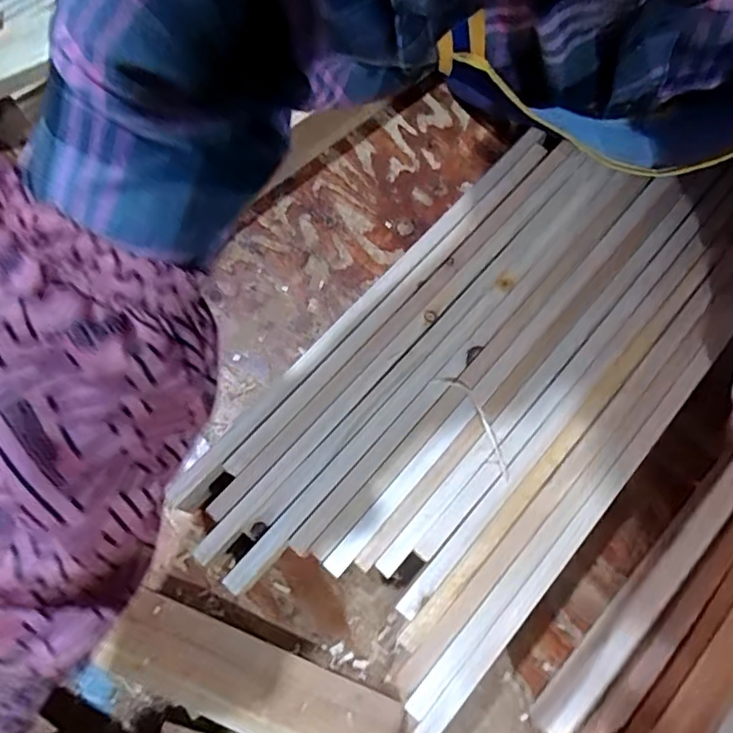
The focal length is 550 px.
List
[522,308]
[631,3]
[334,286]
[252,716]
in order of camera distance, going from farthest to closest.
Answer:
[334,286] > [522,308] > [252,716] > [631,3]

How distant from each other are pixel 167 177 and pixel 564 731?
1.361 ft

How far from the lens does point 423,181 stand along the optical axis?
1.931 ft

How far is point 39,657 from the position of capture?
265 mm

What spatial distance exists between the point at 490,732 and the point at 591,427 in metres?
0.25

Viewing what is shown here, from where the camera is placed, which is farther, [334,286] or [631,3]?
[334,286]

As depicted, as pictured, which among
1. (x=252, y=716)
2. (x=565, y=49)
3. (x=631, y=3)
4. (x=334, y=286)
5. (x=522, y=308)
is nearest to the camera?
(x=631, y=3)

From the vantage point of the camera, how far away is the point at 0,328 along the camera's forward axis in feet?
0.69

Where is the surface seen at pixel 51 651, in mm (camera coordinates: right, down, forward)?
(-151, 136, 264)

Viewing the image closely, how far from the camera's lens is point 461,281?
48.6cm

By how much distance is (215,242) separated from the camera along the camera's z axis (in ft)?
0.83

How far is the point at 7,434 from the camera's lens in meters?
0.21

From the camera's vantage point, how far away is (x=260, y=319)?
0.53 meters

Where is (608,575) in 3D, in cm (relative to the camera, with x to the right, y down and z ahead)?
(20.2, 17.4, 46.0)

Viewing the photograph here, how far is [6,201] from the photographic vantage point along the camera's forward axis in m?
0.23

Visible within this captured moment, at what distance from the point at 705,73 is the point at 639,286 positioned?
0.781ft

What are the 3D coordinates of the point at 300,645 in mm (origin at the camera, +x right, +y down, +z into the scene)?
(-53, 223, 443)

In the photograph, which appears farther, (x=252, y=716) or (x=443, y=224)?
(x=443, y=224)

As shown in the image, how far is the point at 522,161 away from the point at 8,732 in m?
0.56

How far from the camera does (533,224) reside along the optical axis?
50.4 cm

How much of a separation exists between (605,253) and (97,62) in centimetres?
43.2

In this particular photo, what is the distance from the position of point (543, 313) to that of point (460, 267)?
82mm
